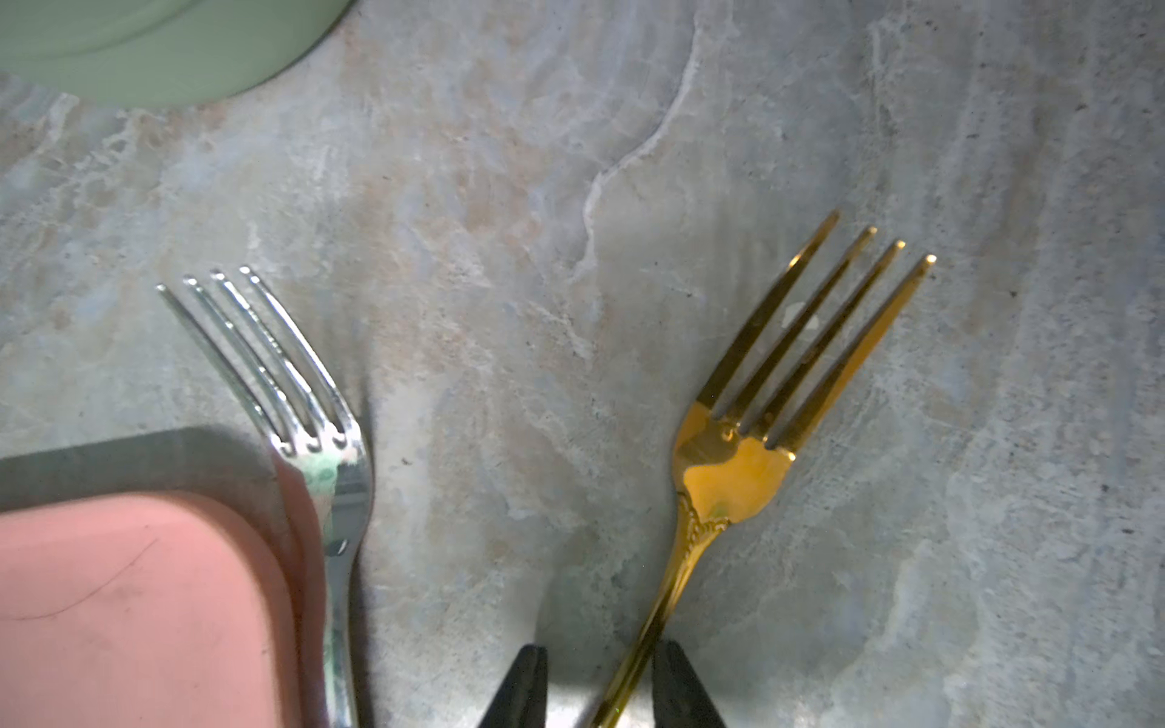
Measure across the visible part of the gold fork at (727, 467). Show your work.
Real size ≈ 2.5 cm
Opposite edges: (677, 433), (772, 498)
Size in pixels = sqrt((772 - 677)^2 + (498 - 433)^2) = 115 px
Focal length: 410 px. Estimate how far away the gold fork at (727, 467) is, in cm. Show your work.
Distance from the camera = focal length * real size / size in pixels = 410 * 2.5 / 115 = 8.9 cm
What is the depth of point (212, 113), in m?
0.09
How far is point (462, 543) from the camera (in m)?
0.10
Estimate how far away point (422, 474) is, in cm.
9.8
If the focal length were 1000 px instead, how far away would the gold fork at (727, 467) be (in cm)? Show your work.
Distance from the camera = focal length * real size / size in pixels = 1000 * 2.5 / 115 = 21.7 cm
